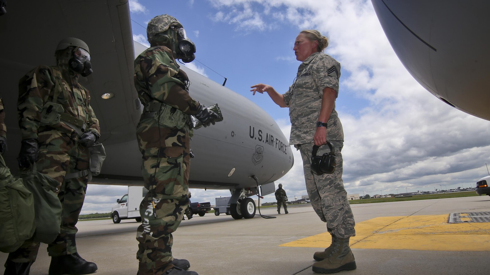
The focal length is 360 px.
Looking at the tan combat boot at pixel (336, 258) and the green duffel bag at pixel (7, 211), the camera sits closer to the green duffel bag.
The distance from the camera to the camouflage trousers at pixel (69, 191) comes out to nine feet.
